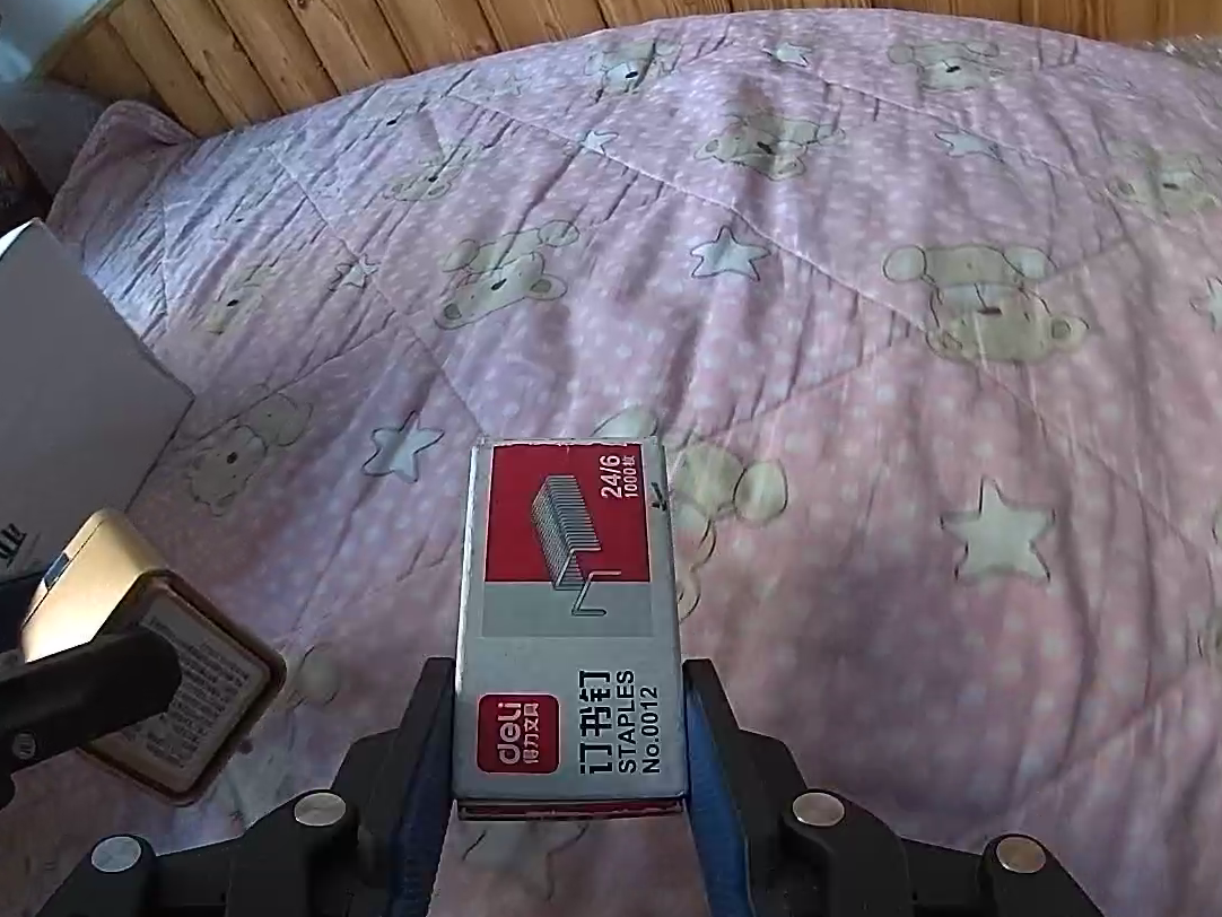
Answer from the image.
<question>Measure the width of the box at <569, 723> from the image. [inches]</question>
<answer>1.4 inches, roughly.</answer>
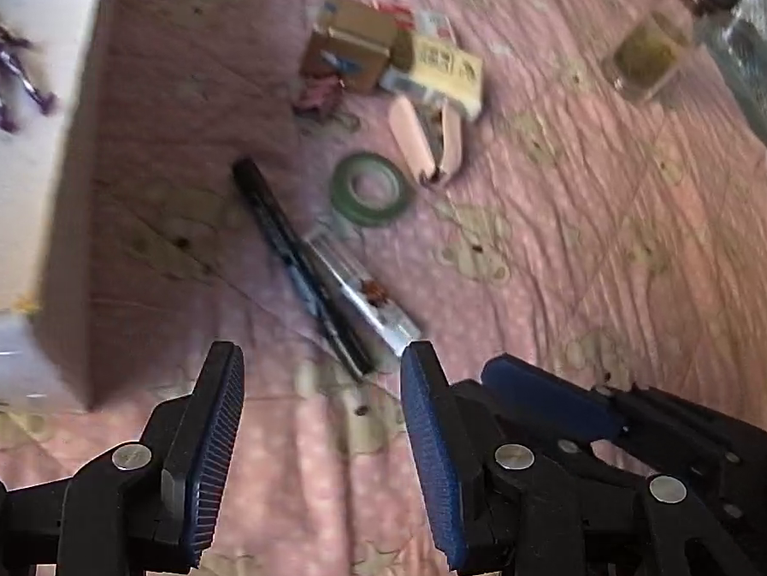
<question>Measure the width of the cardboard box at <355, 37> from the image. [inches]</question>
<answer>2.1 inches, roughly.</answer>
